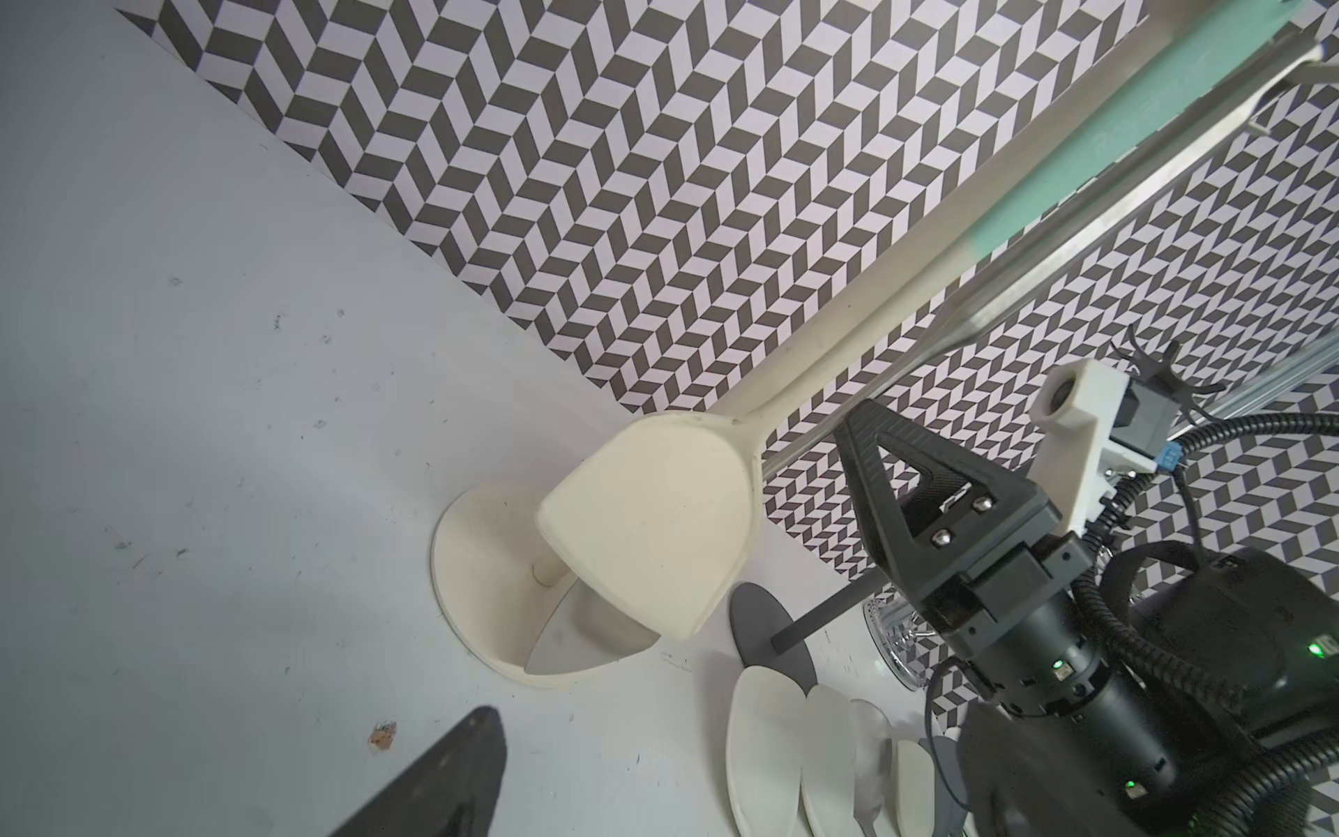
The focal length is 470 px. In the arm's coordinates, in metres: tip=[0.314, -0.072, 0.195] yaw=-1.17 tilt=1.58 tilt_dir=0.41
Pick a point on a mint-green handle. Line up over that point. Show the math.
Mint-green handle: at (1011, 213)
Where the gripper would land: below the image
Gap right in the image ≈ 0.015 m
Gap up in the image ≈ 0.124 m
Image right, in the arm's axes = (cos(yaw), sin(yaw)) = (cos(-1.17), sin(-1.17)) = (0.390, -0.921)
Image up, in the arm's axes = (-sin(yaw), cos(yaw)) = (0.921, 0.390)
Move = gap right * image right + gap up * image up = 0.015 * (0.390, -0.921) + 0.124 * (0.921, 0.390) = (0.120, 0.035) m
Goal = tip + move = (0.314, -0.072) + (0.120, 0.035) = (0.434, -0.037) m
Length of the move = sqrt(0.120^2 + 0.035^2) = 0.125 m
Lined up before the move (within 0.02 m)? 0.125 >= 0.02, so no
